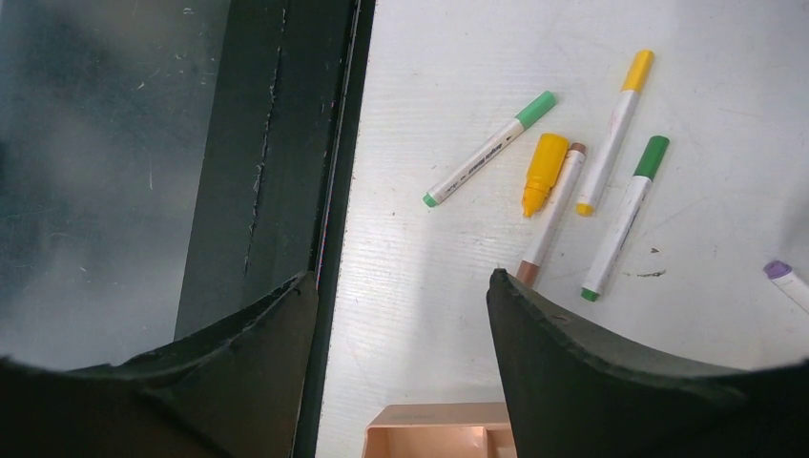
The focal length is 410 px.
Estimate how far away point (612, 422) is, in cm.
6.1
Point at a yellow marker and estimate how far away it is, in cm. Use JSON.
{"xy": [551, 147], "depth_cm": 28.8}
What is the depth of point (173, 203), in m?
0.396
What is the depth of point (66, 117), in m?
0.447
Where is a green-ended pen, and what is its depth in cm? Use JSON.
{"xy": [543, 102], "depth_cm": 30.1}
